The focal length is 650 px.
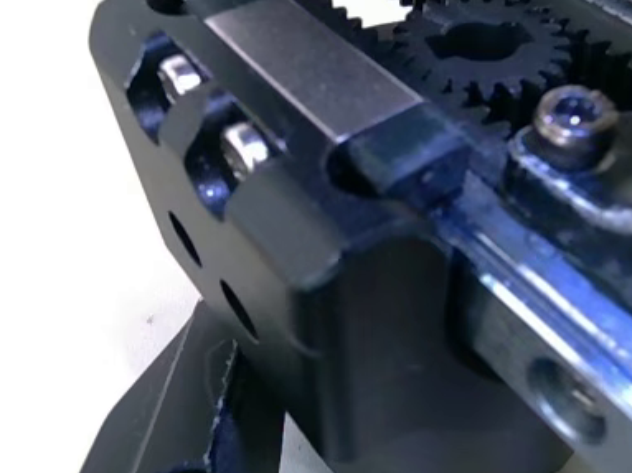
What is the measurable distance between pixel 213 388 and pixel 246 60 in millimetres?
31

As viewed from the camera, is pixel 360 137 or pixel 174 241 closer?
pixel 360 137

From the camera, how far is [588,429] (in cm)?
4.5

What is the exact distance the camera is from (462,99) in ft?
0.17

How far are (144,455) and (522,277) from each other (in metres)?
0.04

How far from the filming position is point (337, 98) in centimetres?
4.9

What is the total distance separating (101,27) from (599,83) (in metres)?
0.05

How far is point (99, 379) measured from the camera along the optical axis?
99 millimetres

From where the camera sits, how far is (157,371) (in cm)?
6.8

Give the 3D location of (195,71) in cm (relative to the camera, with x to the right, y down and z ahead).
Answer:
(-1.0, -1.4, 5.5)

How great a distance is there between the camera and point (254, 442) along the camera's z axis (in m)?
0.07

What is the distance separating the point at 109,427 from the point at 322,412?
0.079 feet

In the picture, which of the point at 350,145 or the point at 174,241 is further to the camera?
the point at 174,241

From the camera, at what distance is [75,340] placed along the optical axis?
0.10 meters

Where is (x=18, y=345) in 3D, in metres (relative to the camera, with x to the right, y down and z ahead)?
(-0.045, 0.017, 0.105)

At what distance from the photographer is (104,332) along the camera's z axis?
4.12 inches

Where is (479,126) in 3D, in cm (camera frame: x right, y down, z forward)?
(1.3, -0.9, 5.0)

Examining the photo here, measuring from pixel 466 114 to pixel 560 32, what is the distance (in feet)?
0.05

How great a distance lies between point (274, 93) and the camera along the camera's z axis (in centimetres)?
5.0

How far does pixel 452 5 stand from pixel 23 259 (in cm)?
8.7

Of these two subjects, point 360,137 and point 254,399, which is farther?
point 254,399
